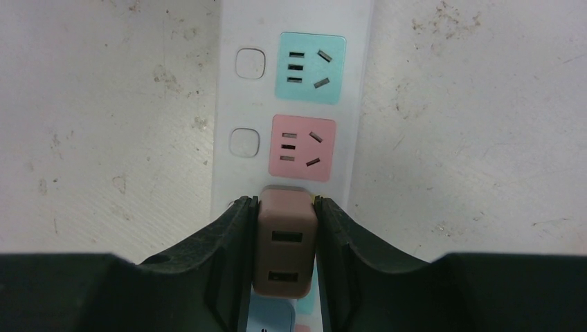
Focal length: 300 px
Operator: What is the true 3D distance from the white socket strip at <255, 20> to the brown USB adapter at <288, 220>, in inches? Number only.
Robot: 4.0
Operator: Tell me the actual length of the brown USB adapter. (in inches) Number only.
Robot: 1.9
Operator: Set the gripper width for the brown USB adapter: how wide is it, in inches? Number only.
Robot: 0.9
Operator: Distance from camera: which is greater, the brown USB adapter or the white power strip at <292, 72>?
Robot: white power strip
